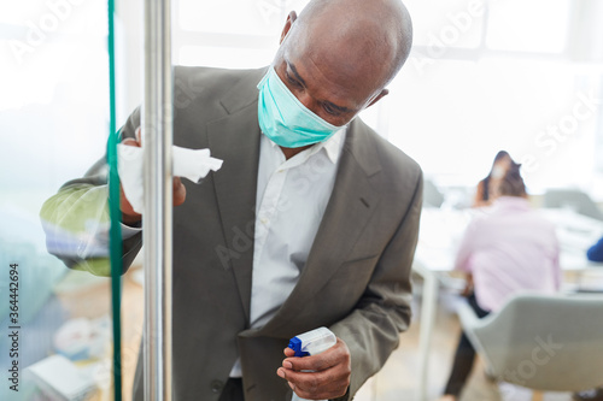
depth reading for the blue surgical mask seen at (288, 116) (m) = 1.28
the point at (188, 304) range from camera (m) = 1.43
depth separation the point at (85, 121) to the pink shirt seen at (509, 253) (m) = 2.01
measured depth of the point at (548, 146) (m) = 4.23
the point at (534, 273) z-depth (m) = 3.05
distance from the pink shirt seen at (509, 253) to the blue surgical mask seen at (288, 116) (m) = 2.02
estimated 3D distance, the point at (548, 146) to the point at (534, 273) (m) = 1.40
